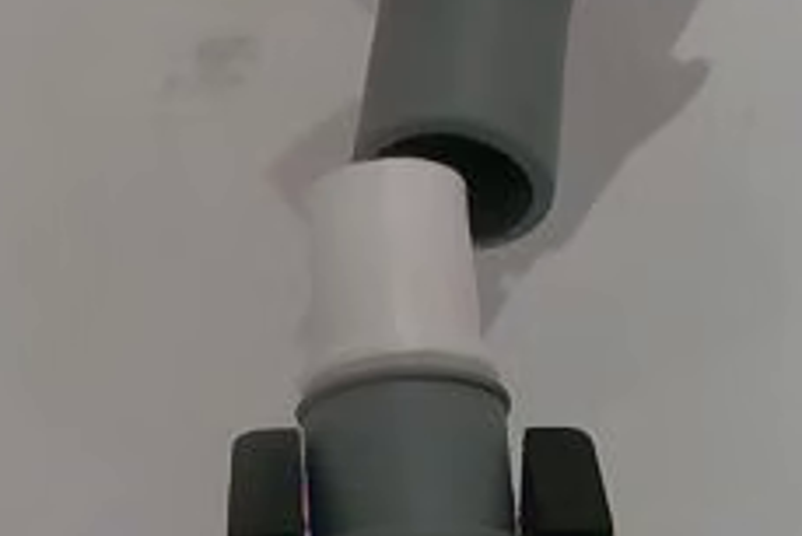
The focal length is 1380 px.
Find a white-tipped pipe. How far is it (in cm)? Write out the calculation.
Location: (393, 264)
Edge pixels: (311, 279), (476, 266)
Size in the image = sqrt((476 - 311)^2 + (279 - 266)^2) = 166 px
True size ≈ 2.1 cm
Depth = focal length * true size / size in the image = 1380 * 2.1 / 166 = 17.5 cm
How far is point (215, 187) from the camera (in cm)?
33.9
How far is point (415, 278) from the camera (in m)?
0.174
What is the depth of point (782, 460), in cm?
27.4
